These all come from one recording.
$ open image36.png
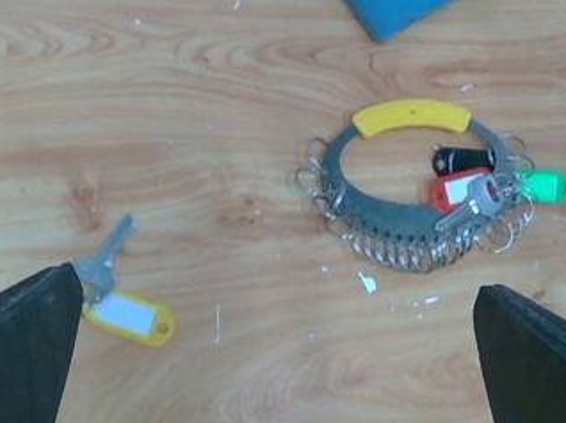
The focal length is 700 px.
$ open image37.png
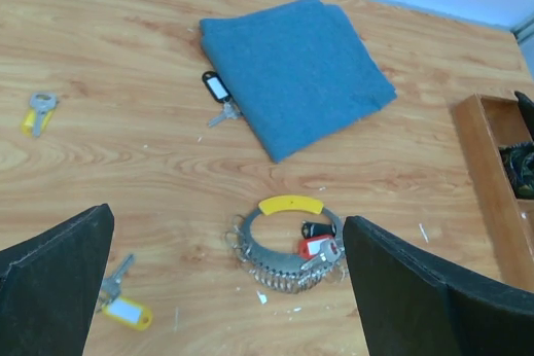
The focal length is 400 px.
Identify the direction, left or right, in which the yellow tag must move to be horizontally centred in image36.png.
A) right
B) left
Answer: A) right
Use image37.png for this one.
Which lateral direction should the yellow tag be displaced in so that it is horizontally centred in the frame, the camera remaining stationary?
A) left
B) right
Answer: B) right
